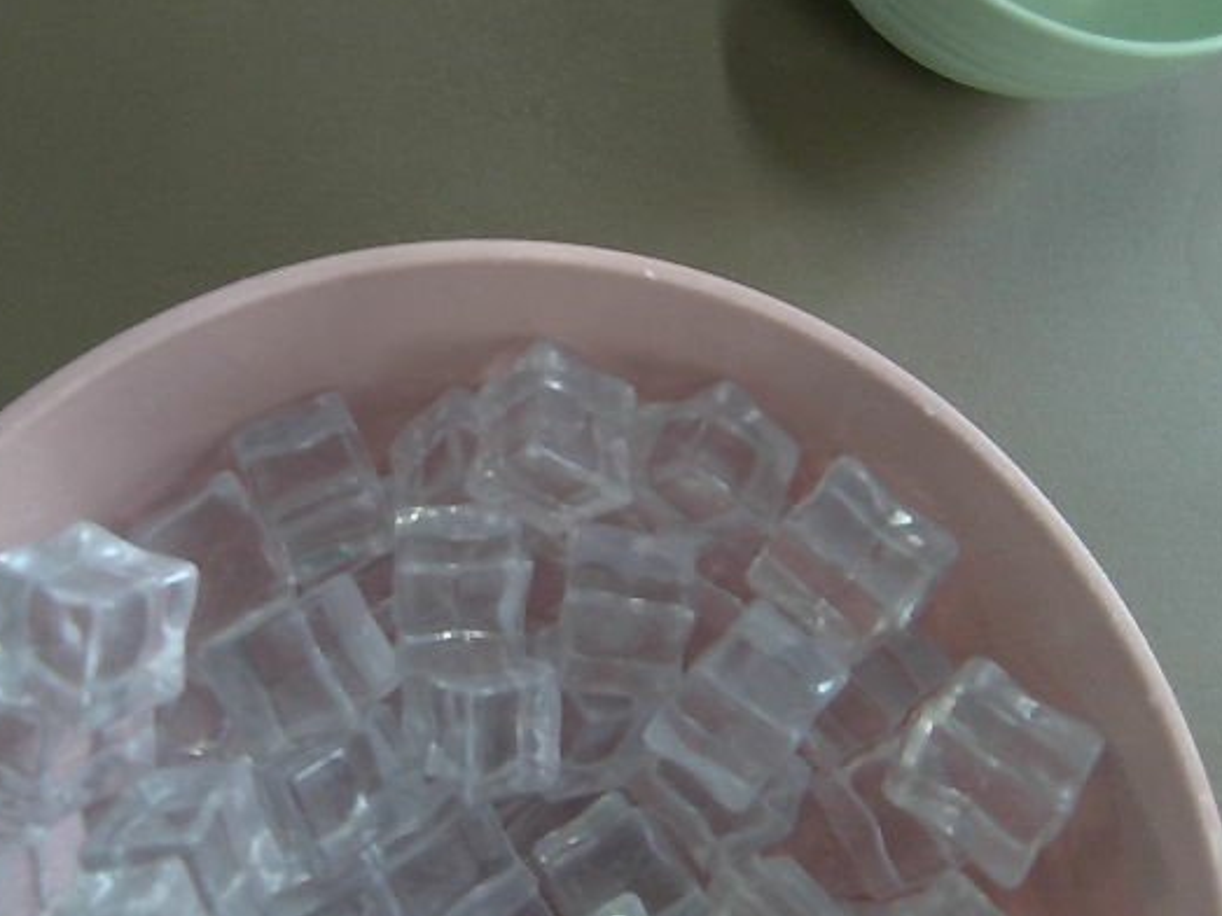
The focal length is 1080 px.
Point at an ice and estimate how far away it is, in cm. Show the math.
Location: (849, 564)
Opposite edges: (791, 512), (914, 613)
Apparent size = √((914 - 791)² + (613 - 512)²) = 159 px
Physical size ≈ 2.4 cm
Depth = focal length · physical size / apparent size = 1080 · 2.4 / 159 = 16.3 cm
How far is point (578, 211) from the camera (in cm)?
27.5
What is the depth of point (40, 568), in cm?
15.8
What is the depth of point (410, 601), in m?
0.185
